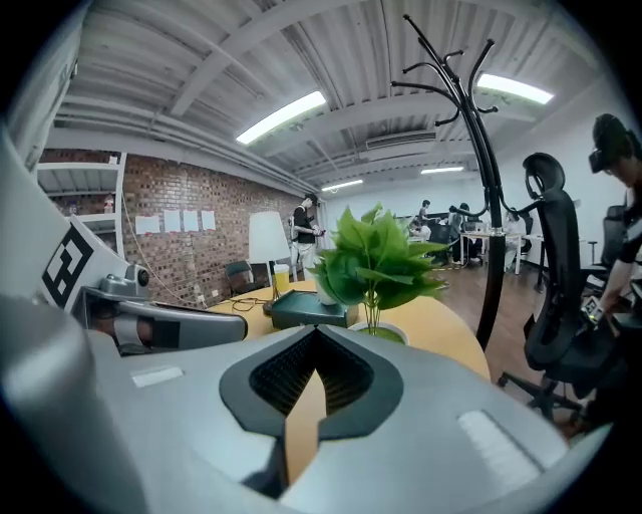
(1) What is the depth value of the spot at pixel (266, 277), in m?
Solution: Around 2.95 meters.
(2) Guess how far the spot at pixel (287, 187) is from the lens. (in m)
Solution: Around 3.85 meters.
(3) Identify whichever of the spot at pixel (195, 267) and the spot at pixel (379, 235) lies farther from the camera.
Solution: The spot at pixel (195, 267).
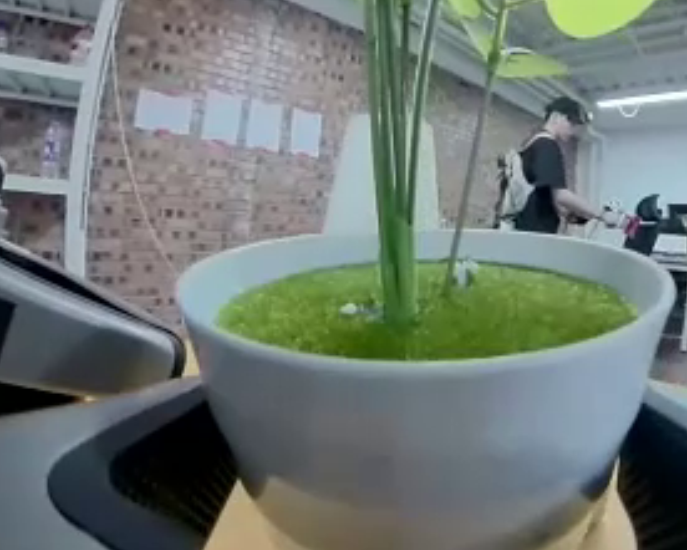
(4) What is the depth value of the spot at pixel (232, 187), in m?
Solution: Around 2.21 meters.
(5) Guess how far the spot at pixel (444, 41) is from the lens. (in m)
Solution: Around 2.80 meters.
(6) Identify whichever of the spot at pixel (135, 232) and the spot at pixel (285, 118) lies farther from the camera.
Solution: The spot at pixel (285, 118).
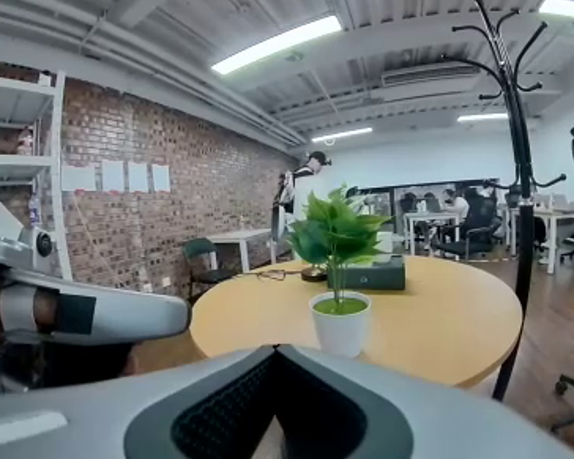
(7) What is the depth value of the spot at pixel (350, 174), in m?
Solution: Around 5.17 meters.
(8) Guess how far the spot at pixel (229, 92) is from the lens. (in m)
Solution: Around 2.69 meters.
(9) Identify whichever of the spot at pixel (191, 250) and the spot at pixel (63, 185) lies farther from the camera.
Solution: The spot at pixel (191, 250).
